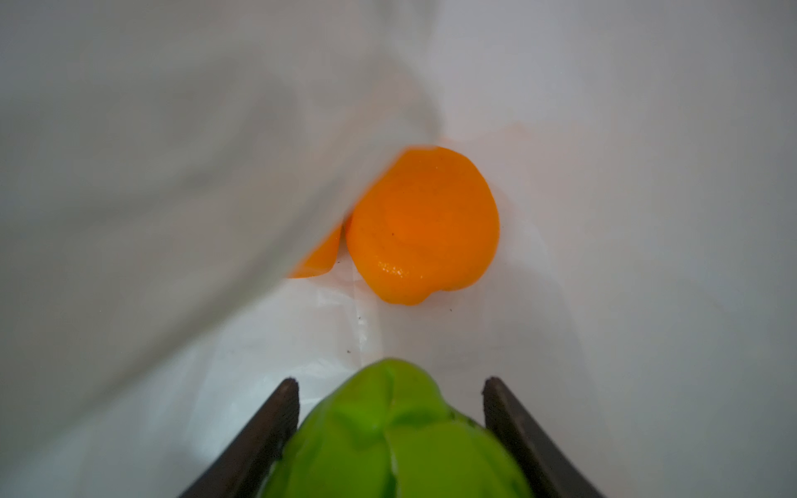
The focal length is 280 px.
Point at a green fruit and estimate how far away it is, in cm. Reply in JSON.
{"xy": [397, 440], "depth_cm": 6.3}
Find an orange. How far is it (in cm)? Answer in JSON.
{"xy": [422, 228], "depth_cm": 12.5}
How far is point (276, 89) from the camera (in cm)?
20.4
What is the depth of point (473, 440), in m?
0.064
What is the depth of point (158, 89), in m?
0.212
